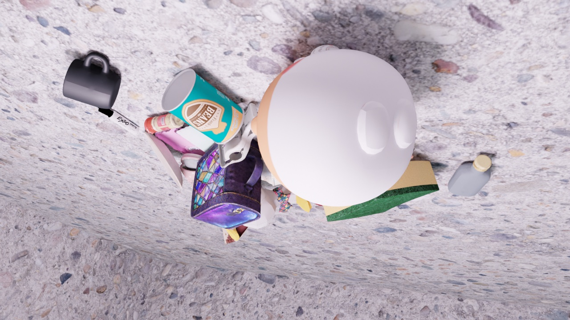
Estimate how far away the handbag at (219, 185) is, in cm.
104.7
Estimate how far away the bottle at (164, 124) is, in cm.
102.9
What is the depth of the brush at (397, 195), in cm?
103.2
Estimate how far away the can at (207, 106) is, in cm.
86.5
